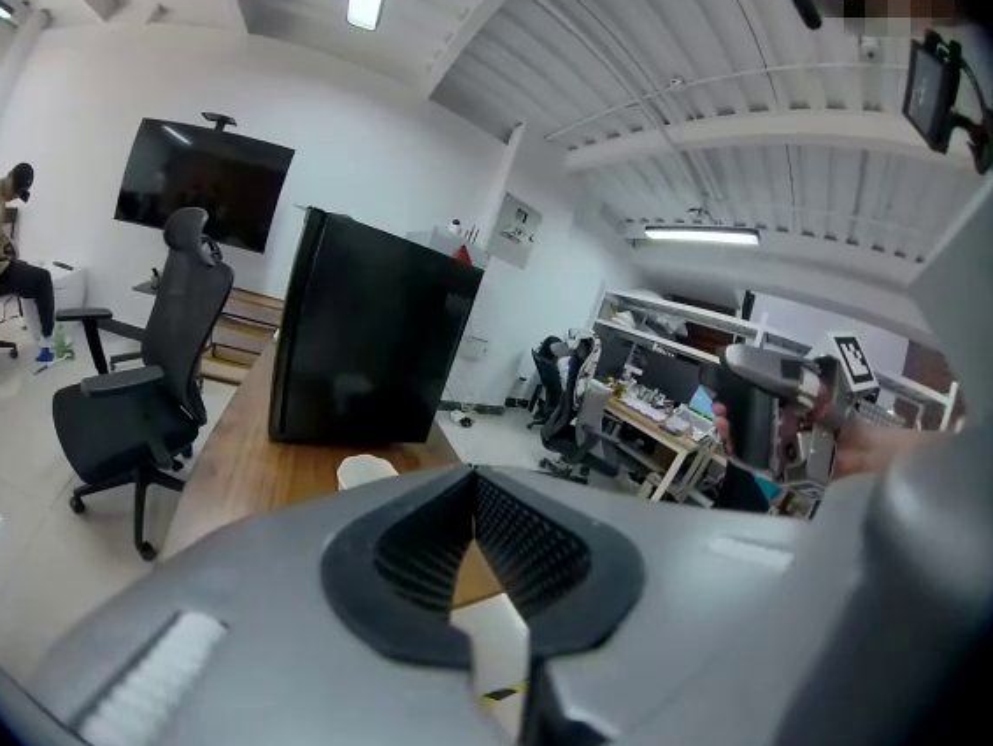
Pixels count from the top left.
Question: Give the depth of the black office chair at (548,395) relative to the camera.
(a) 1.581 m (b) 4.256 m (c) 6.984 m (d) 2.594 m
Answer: (d)

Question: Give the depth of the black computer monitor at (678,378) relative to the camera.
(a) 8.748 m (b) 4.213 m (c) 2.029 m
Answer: (c)

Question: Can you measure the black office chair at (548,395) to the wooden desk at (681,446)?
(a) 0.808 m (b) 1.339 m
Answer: (b)

